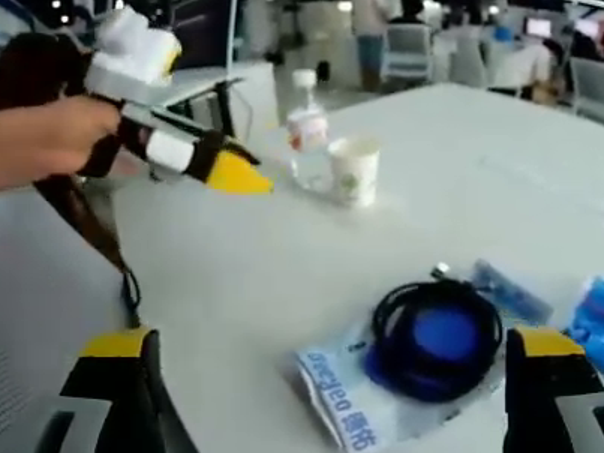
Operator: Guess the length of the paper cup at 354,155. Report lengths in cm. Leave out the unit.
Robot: 9.9
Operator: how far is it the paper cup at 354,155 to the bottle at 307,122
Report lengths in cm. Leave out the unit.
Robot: 8.1
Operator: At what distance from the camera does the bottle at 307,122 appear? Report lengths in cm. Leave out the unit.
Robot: 44.4
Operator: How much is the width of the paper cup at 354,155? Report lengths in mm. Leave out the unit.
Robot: 57
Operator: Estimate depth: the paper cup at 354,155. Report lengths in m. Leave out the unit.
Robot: 0.443
